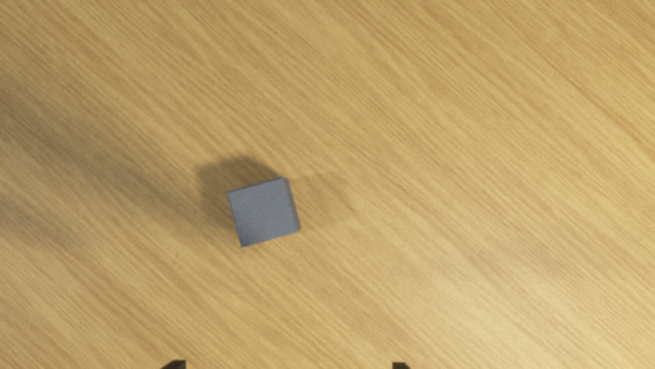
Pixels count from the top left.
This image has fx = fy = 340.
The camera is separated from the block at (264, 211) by 15cm.
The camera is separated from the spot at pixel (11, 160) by 17cm.
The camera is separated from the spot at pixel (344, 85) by 17cm.
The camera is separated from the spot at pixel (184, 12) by 17cm.
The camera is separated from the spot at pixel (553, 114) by 18cm.
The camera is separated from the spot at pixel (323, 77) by 17cm.
